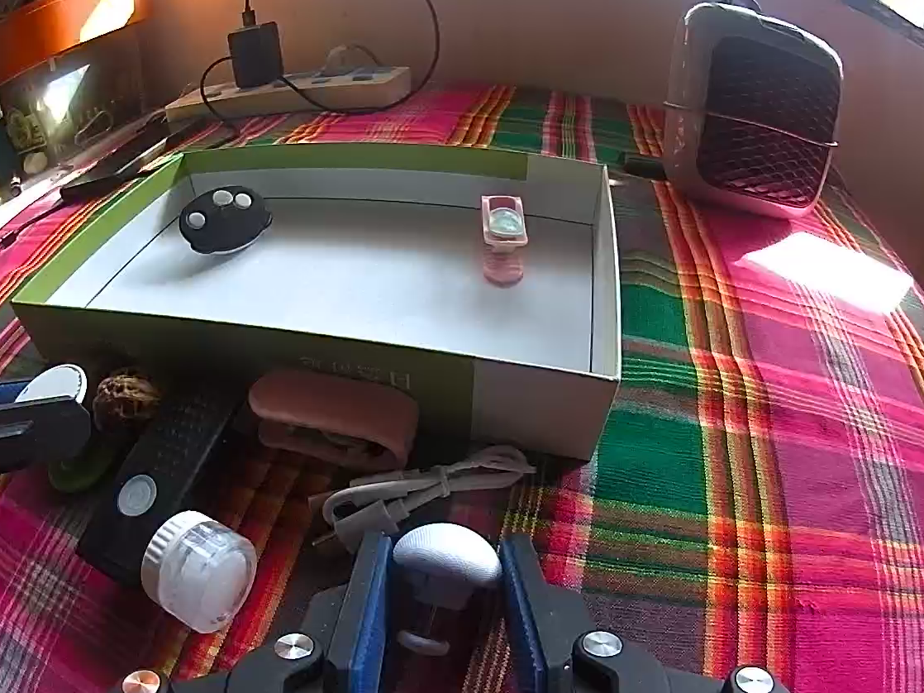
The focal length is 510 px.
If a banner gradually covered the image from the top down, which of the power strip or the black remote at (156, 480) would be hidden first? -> the power strip
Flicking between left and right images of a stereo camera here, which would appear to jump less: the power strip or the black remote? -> the power strip
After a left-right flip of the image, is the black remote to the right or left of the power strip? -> right
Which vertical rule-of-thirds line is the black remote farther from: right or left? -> right
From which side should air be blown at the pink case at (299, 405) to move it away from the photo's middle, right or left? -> right
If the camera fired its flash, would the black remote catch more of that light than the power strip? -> yes
